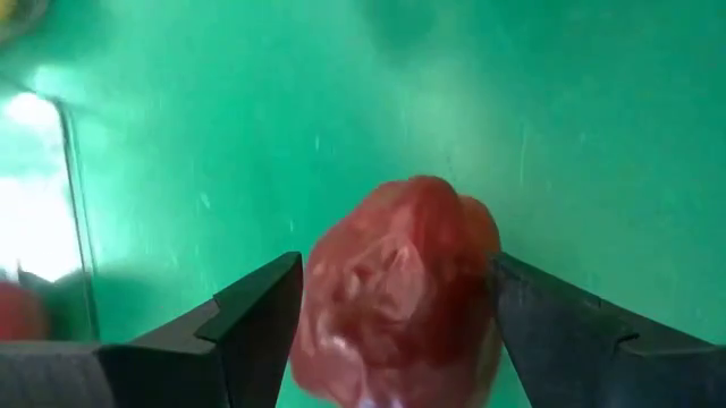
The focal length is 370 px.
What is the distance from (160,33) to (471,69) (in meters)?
0.186

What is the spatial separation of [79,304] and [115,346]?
0.768 ft

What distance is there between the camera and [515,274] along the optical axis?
0.294 ft

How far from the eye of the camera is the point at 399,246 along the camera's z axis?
109 mm

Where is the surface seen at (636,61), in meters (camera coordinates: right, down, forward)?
(0.115, -0.062, 0.154)

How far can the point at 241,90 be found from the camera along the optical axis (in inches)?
7.98

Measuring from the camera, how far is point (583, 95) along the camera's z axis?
158 millimetres

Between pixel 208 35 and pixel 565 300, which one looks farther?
pixel 208 35

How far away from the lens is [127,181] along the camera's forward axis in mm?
217

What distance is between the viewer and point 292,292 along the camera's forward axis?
9.2 centimetres

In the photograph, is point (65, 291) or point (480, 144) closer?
point (480, 144)

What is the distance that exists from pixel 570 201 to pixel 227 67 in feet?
0.620

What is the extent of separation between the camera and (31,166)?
0.771 feet

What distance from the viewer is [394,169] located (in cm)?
17.7

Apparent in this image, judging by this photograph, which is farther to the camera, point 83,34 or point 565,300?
point 83,34

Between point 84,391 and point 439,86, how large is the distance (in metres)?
0.170

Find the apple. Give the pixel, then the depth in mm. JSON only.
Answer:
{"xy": [396, 306], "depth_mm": 104}

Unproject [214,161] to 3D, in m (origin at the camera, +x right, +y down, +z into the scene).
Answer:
(-0.083, -0.025, 0.203)
